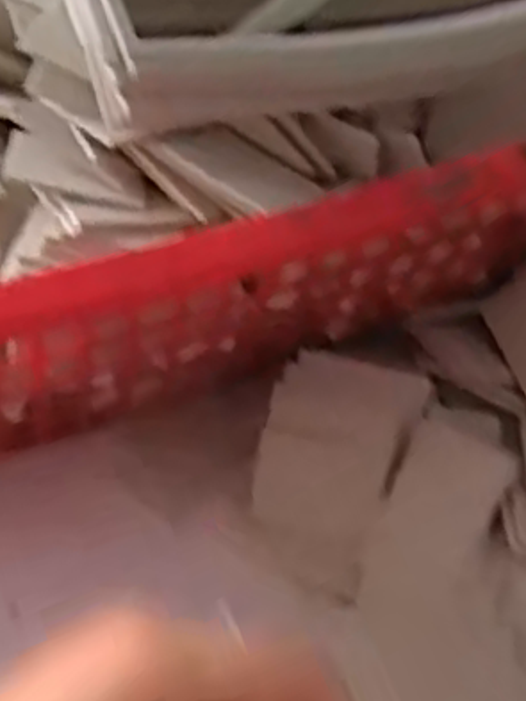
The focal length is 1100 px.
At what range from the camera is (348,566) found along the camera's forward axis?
1.535ft

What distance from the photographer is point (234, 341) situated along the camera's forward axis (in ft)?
1.514

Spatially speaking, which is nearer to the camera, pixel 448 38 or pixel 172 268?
pixel 172 268

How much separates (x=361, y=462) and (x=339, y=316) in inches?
2.61

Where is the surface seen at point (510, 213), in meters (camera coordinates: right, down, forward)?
(0.102, -0.057, 0.450)

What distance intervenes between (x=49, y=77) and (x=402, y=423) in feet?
0.665

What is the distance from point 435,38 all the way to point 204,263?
129 millimetres

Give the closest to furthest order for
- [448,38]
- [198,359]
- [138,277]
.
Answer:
[138,277]
[448,38]
[198,359]

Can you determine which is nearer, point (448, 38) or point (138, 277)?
point (138, 277)

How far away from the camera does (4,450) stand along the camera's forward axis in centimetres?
48.4

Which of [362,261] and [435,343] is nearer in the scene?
[362,261]

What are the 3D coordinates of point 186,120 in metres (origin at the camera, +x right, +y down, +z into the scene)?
(-0.028, -0.082, 0.388)

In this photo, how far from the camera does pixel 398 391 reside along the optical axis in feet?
1.559

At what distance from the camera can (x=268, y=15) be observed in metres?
0.399

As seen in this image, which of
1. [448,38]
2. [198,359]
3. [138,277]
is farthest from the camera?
[198,359]

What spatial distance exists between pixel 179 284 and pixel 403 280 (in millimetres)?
139

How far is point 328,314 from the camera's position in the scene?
0.486 meters

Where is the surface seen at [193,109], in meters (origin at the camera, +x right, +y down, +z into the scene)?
(-0.025, -0.085, 0.384)

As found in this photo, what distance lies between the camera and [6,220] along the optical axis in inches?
16.95

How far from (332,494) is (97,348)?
0.399 feet

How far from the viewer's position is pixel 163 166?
1.356ft

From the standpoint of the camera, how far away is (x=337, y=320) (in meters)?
0.492

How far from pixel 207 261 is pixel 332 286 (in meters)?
0.090
